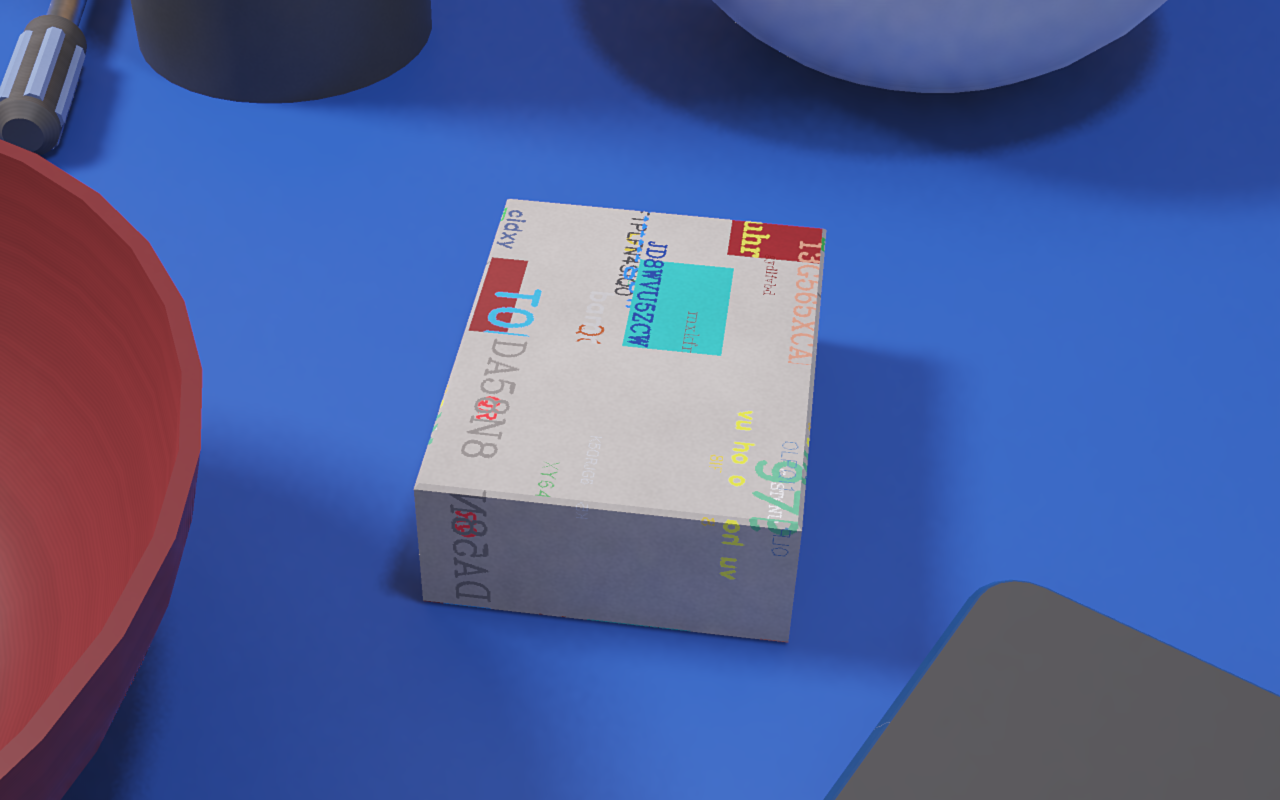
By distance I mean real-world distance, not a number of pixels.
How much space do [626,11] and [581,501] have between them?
0.218 m

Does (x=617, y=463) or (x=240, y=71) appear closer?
(x=617, y=463)

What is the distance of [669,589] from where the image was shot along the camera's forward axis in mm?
297

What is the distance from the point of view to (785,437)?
0.300 metres

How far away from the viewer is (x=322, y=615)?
1.003 ft

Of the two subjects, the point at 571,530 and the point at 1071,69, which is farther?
the point at 1071,69

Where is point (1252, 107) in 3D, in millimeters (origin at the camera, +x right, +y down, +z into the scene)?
(154, -74, 440)

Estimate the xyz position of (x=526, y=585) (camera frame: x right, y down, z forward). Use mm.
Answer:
(-20, 32, 301)

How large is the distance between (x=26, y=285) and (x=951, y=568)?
0.562ft

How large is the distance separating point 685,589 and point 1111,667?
7.2cm

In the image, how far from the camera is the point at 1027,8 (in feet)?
1.256

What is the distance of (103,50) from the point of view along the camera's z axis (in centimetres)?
44.7

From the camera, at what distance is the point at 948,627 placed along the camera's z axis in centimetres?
29.8

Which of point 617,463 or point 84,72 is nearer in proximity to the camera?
point 617,463

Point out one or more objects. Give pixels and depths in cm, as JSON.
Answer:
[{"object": "box", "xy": [628, 423], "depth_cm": 30.2}]

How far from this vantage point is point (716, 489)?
0.951ft

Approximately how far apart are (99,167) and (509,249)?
4.91 inches

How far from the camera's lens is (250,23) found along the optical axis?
0.415m
